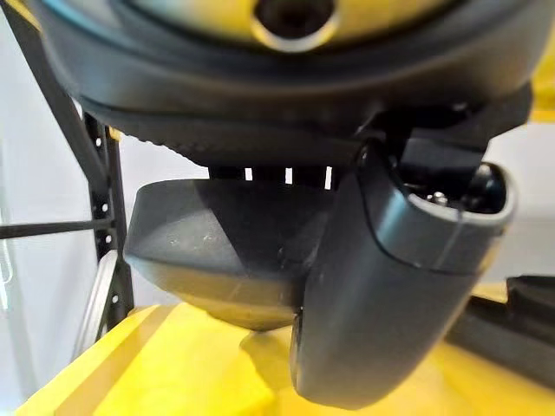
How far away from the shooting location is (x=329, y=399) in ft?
0.332

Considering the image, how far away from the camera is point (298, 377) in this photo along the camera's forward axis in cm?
10.4

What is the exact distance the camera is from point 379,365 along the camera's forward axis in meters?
0.084

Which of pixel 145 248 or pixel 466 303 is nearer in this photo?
pixel 145 248

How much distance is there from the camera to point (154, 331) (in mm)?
336

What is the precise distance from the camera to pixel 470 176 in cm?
6.5

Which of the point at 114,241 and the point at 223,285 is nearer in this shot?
the point at 223,285

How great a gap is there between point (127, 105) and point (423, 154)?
0.068m

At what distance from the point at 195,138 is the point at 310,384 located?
0.095 metres

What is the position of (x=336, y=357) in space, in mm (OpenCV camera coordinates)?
(16, 46, 87)

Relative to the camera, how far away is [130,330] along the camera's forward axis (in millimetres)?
342

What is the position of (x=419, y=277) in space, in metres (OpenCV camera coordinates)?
(0.033, 0.015, 0.066)

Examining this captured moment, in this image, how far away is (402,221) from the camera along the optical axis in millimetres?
61

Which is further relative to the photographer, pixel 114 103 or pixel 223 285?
pixel 223 285

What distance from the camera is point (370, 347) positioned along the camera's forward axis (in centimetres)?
8.1

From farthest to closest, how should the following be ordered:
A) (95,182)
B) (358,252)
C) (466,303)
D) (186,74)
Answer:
(95,182) → (466,303) → (358,252) → (186,74)

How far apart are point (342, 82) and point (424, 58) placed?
1.5 centimetres

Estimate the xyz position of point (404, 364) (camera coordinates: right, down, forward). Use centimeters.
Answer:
(3.7, 4.6, 8.3)

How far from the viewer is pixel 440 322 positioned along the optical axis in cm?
7.4

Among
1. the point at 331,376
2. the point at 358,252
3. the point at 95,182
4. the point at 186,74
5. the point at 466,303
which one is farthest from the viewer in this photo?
the point at 95,182

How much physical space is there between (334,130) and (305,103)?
0.039ft

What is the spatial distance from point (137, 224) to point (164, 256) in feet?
0.072

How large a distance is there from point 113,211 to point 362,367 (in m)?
0.579
